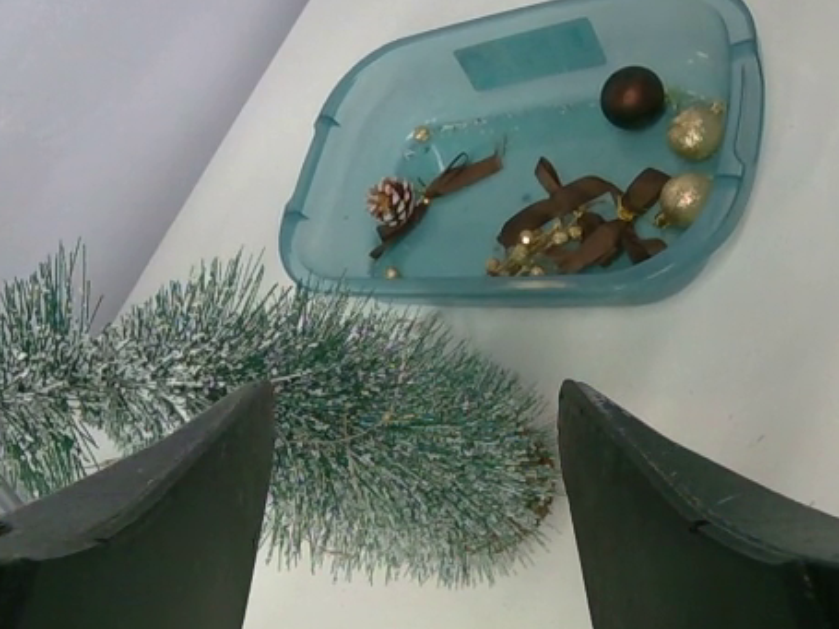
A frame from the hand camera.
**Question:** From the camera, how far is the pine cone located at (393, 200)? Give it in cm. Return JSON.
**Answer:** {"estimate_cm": 63.0}

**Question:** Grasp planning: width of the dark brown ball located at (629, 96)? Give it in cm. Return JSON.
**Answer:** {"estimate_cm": 4.6}

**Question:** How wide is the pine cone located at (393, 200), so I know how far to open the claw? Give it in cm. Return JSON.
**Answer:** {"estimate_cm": 4.3}

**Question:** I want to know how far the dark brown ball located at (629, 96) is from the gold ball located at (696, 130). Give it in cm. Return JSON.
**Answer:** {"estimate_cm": 5.8}

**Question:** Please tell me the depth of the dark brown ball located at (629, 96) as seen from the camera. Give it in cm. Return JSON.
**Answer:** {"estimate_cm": 53.8}

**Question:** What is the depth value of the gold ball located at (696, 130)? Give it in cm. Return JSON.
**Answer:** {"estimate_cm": 50.9}

